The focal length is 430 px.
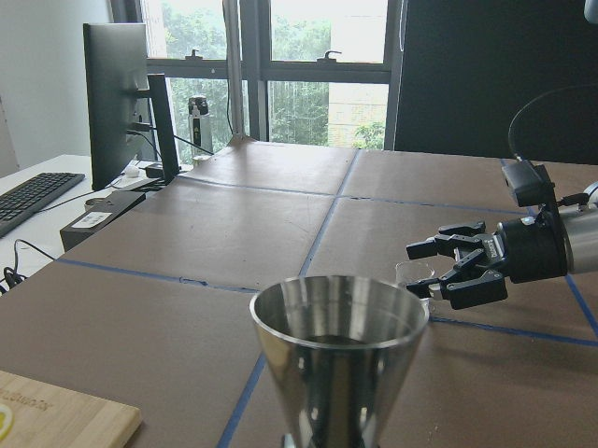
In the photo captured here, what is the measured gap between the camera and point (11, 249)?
3.097 feet

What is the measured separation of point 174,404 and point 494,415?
1.064ft

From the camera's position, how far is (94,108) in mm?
827

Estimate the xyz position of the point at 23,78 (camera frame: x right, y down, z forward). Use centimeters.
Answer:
(-131.2, -70.4, 205.7)

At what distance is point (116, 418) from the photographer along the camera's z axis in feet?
1.337

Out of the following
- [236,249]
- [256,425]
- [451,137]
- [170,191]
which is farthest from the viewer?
[451,137]

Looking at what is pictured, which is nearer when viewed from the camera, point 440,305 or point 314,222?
point 440,305

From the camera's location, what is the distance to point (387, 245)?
29.99 inches

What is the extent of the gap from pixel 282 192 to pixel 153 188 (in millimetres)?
396

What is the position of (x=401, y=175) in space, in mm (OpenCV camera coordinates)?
(257, -128, 1098)

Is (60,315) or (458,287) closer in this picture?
(458,287)

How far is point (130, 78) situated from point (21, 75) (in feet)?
4.635

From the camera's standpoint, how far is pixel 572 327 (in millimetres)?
558

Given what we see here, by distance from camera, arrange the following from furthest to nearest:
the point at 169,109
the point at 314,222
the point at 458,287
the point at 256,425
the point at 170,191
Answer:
1. the point at 169,109
2. the point at 170,191
3. the point at 314,222
4. the point at 458,287
5. the point at 256,425

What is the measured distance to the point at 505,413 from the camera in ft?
1.435

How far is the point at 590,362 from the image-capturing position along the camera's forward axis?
1.645 ft

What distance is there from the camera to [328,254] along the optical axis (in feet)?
2.405

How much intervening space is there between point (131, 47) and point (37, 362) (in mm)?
792

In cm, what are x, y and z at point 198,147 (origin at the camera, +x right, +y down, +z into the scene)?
(-31.0, -24.4, 133.4)

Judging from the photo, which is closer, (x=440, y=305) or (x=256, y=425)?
(x=256, y=425)

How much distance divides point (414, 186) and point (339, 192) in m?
0.186

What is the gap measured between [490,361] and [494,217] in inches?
17.29

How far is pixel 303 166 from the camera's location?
1165 mm
